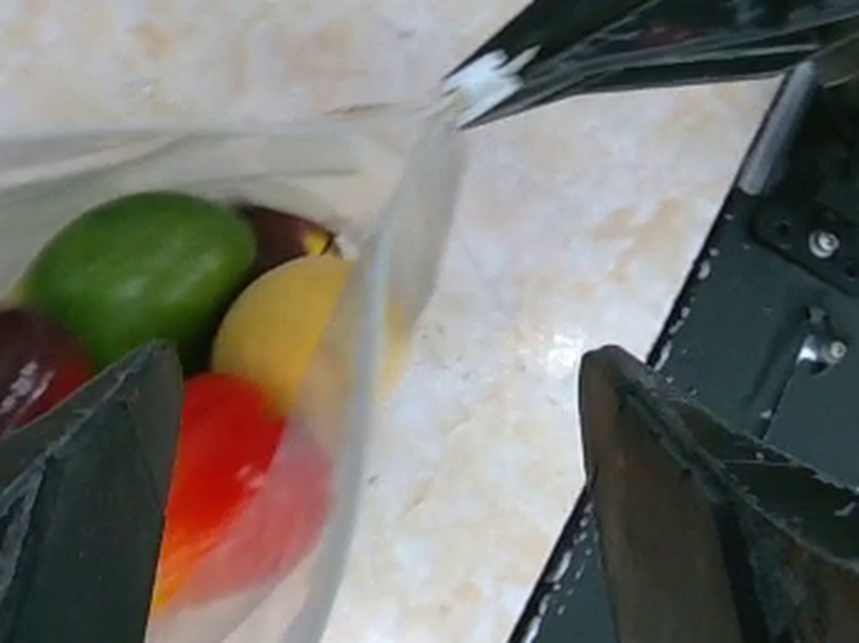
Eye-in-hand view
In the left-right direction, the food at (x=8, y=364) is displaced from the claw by 105mm left.
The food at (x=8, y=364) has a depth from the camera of 274mm.
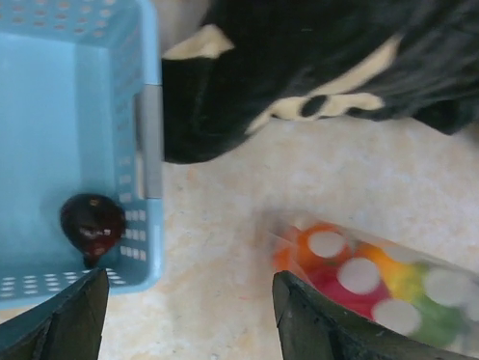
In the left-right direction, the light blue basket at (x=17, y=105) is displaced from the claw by 141mm left.
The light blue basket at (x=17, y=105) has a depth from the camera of 301mm.
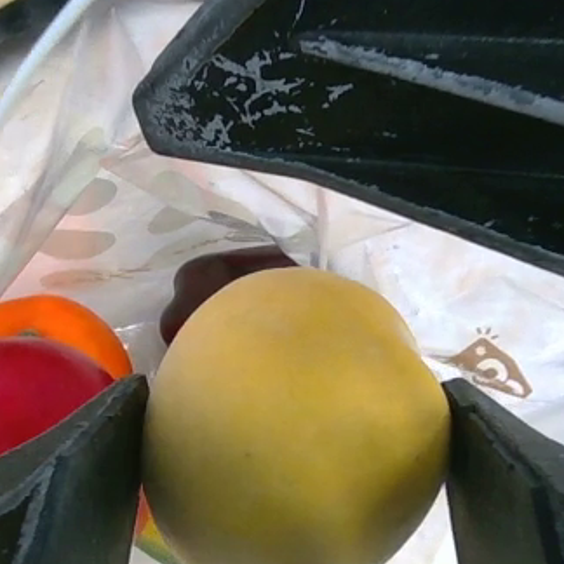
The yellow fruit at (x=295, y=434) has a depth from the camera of 114mm.
